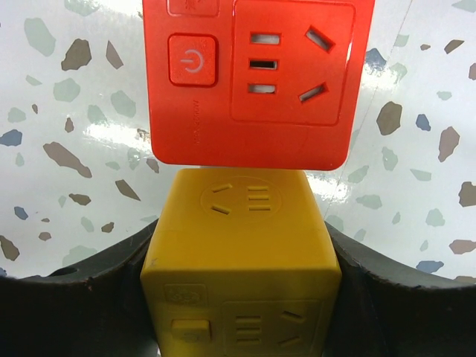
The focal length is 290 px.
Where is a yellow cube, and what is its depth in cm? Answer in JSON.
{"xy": [240, 277], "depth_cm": 8.5}
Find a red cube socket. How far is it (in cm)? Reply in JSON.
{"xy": [253, 79], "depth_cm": 7.9}
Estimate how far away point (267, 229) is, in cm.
9.9
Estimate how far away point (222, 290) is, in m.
0.087
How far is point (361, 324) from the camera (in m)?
0.074
